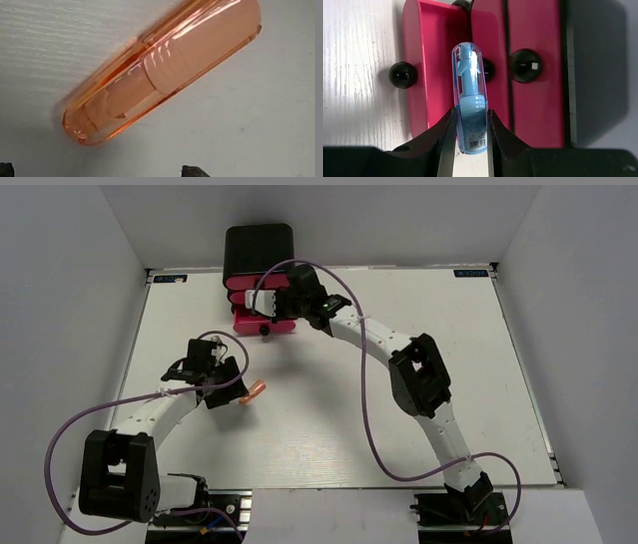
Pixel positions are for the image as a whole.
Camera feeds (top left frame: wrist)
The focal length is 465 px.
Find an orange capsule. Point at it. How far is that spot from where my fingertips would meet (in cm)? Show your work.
Where the fingertips would meet: at (94, 175), depth ≈ 14.9 cm
Orange capsule: at (162, 77), depth ≈ 17.0 cm
Ahead = object depth - fingertip depth = 17.0 - 14.9 = 2.1 cm
Right of the fingertips ≈ 2.4 cm
Down from the fingertips ≈ -3.4 cm
Total distance = sqrt(ahead^2 + right^2 + down^2) = sqrt(2.1^2 + 2.4^2 + (-3.4)^2) = 4.7 cm
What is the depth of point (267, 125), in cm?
21.1
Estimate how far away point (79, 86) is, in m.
0.17
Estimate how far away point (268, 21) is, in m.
0.19
